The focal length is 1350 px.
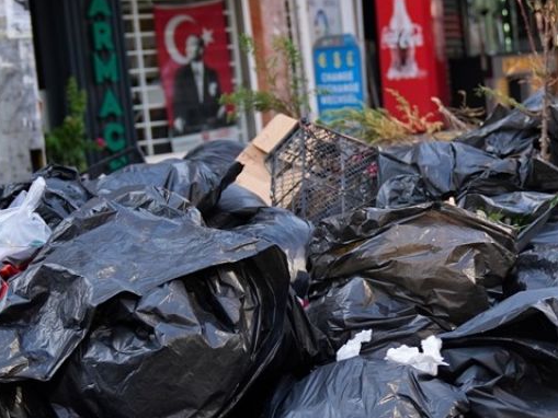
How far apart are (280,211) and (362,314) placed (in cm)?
106

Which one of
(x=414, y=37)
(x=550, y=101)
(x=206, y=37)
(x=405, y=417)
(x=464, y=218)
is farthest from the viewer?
(x=414, y=37)

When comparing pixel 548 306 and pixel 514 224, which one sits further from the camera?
pixel 514 224

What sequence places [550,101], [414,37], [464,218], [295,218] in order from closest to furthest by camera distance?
1. [464,218]
2. [295,218]
3. [550,101]
4. [414,37]

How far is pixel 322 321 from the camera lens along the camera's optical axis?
13.8 feet

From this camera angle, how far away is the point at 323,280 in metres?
4.37

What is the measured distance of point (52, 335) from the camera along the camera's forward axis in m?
3.60

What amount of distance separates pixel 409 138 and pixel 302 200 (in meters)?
1.60

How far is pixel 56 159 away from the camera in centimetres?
1182

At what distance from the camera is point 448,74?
20.4 m

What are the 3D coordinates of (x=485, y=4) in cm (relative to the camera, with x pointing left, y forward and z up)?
(-378, 2465, 375)

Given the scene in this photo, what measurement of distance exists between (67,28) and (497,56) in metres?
10.2

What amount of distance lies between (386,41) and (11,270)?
1529 cm

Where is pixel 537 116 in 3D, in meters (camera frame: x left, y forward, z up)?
(-1.21, 6.26, 0.43)

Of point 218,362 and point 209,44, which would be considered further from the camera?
point 209,44

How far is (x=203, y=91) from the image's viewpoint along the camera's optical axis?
15.4 m

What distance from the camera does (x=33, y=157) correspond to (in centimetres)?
641

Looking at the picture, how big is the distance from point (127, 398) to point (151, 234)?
1.91 ft

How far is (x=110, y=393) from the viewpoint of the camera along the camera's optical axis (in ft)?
11.5

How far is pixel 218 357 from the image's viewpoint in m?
3.59

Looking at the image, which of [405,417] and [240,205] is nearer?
[405,417]

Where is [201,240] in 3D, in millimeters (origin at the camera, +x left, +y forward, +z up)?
(220, 3837, -88)

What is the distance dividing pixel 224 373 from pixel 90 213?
838mm
